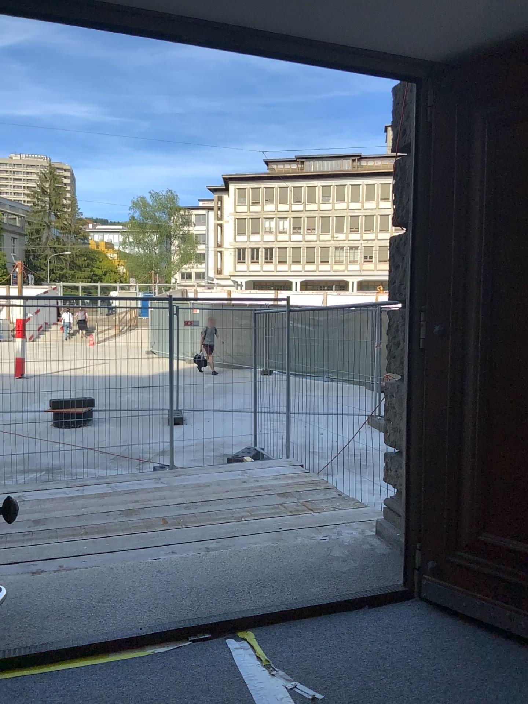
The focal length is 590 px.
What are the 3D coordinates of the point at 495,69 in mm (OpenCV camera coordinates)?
(1127, -1338, 2848)

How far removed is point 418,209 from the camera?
10.5ft

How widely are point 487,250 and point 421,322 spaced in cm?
53

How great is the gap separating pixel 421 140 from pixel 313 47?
29.3 inches

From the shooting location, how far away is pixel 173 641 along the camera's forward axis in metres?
2.83

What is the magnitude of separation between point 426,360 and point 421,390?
0.18 metres

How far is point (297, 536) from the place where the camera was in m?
4.08

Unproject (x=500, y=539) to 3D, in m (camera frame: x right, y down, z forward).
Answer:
(1.17, 0.96, 2.89)

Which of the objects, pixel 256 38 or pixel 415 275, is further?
pixel 415 275

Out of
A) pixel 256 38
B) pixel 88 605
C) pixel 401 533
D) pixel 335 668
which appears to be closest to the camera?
pixel 335 668

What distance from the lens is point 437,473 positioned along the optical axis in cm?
314

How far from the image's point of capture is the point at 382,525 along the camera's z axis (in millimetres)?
4152

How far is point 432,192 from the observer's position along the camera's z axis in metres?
3.12

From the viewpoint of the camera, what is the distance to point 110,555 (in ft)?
12.2

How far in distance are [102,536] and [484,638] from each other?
2.50 meters

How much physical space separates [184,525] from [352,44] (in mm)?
3285

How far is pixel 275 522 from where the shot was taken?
4.36m

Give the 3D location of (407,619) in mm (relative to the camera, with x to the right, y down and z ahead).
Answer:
(748, 1425, 3045)

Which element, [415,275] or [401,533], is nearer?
[415,275]

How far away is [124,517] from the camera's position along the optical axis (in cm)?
441

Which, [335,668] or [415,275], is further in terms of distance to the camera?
[415,275]

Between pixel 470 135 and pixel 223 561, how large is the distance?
2.82 meters

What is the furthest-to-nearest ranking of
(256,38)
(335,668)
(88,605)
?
(88,605) → (256,38) → (335,668)
